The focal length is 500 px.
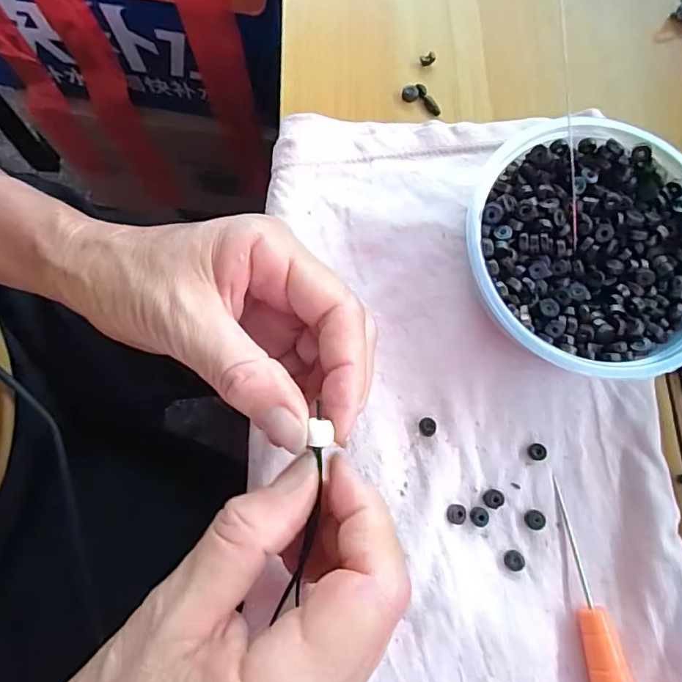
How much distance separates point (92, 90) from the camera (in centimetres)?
50.1

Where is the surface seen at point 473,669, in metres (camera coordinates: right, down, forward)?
(0.053, 0.130, 0.203)

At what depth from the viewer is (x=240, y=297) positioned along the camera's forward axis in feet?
0.595

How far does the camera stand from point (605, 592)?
214 mm

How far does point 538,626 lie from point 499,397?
93 mm

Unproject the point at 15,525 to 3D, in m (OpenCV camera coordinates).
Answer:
(-0.220, 0.124, 0.354)

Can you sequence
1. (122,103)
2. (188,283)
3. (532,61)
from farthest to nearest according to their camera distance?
(122,103)
(532,61)
(188,283)

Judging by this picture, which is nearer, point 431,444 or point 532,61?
point 431,444

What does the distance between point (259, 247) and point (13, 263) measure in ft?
0.370

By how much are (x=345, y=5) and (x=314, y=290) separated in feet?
0.666

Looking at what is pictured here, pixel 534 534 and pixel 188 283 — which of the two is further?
pixel 534 534

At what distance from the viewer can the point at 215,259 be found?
0.586 ft

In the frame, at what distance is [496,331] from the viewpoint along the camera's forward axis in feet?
0.767

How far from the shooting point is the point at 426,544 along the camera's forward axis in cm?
21.1

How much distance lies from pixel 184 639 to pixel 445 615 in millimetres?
110

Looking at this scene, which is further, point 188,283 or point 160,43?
point 160,43

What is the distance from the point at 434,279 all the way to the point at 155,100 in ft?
1.390

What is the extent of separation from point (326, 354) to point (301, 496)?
4.6cm

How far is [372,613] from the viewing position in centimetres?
13.5

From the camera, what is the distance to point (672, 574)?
0.205 m

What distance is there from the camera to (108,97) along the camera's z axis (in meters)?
0.507

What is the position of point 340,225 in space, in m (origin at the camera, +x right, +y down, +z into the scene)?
(0.000, -0.057, 0.241)

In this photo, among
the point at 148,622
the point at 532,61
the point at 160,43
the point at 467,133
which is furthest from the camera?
the point at 160,43
